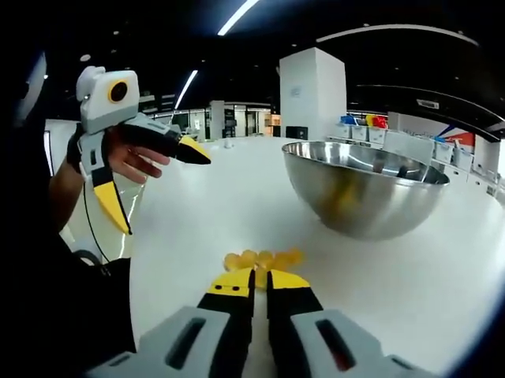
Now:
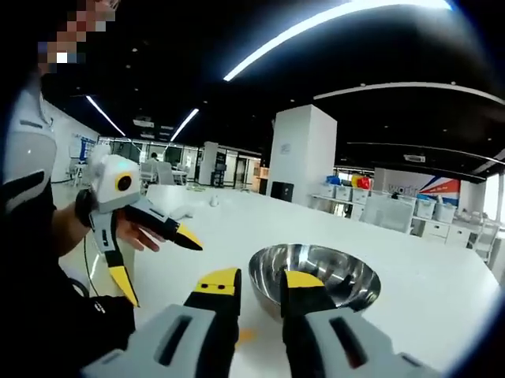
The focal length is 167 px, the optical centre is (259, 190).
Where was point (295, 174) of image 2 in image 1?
[308, 117]
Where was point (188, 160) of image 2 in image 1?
[197, 123]
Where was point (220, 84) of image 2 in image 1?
[216, 39]
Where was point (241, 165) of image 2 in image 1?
[251, 119]
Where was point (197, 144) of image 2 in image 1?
[203, 106]
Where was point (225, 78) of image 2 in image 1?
[219, 33]
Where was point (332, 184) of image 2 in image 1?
[347, 124]
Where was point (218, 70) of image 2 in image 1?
[209, 26]
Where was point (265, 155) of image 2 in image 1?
[274, 102]
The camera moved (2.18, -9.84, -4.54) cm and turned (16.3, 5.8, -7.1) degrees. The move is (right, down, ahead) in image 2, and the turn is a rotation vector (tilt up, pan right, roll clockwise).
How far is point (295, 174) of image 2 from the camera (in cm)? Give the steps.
Same point in image 1: (308, 117)
Lens distortion: too large to triangulate
Estimated depth ≈ 301.5 cm
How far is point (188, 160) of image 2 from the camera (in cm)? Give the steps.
Same point in image 1: (197, 123)
Lens distortion: too large to triangulate
Estimated depth ≈ 574.2 cm
